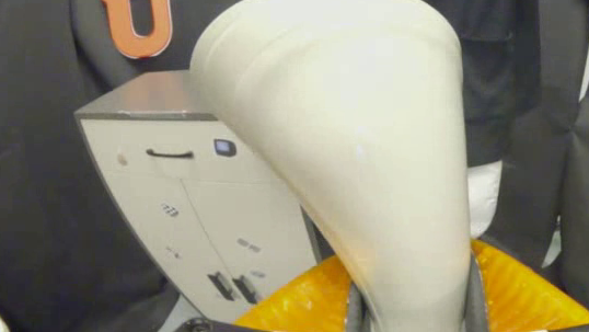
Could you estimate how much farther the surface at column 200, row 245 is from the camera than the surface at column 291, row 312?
It's 0.782 meters deeper.
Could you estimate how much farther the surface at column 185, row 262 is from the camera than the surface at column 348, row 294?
It's 0.841 meters deeper.
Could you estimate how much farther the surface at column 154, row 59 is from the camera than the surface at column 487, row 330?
It's 0.791 meters deeper.
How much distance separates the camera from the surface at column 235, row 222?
About 0.794 meters from the camera.
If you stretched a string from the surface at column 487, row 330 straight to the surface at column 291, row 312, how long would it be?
Roughly 0.057 meters in a straight line.
